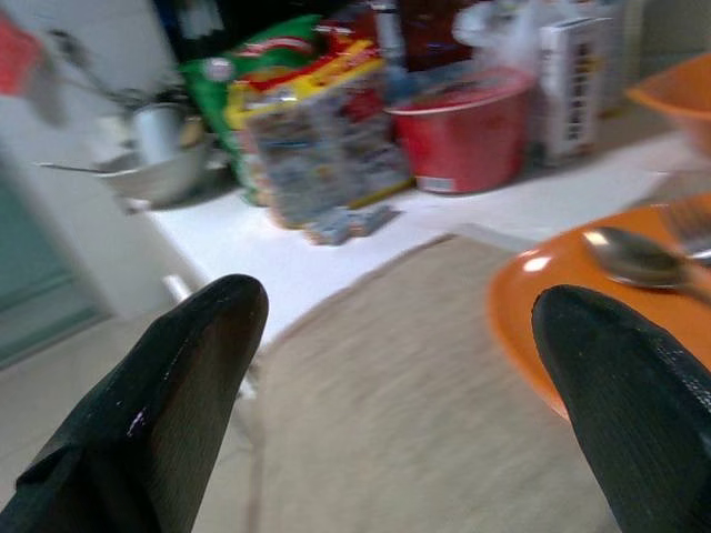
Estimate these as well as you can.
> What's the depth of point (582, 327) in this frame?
roughly 8.2 cm
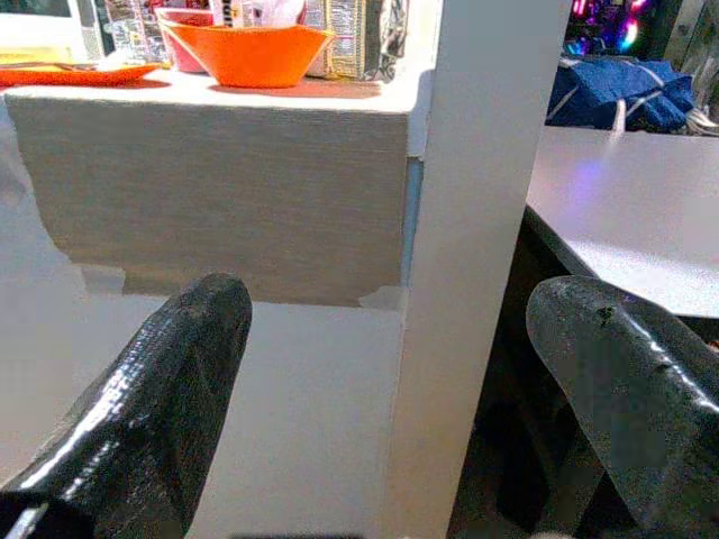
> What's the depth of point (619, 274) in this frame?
roughly 30.0 cm
